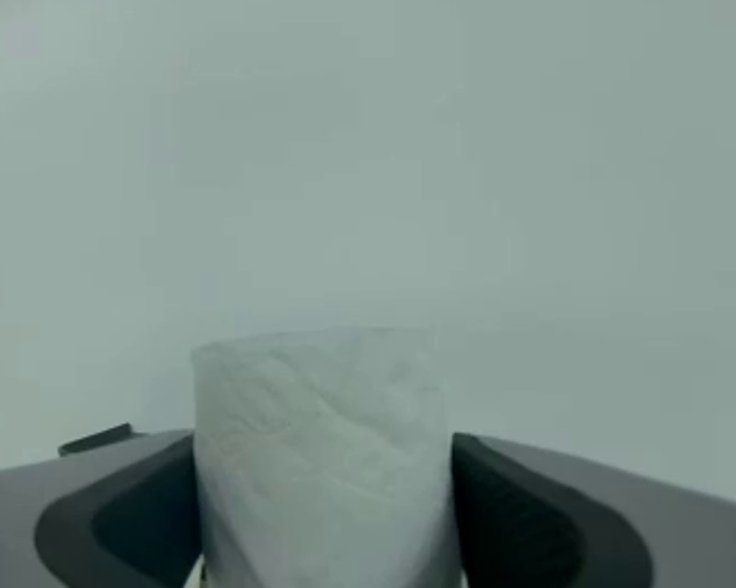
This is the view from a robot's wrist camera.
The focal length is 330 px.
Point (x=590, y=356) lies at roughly 0.262 metres from the camera.
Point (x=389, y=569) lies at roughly 0.084 metres from the camera.
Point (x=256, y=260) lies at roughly 0.271 metres from the camera.
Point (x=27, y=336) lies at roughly 0.264 metres from the camera.
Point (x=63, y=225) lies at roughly 0.276 metres from the camera.
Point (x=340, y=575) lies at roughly 0.080 metres from the camera.
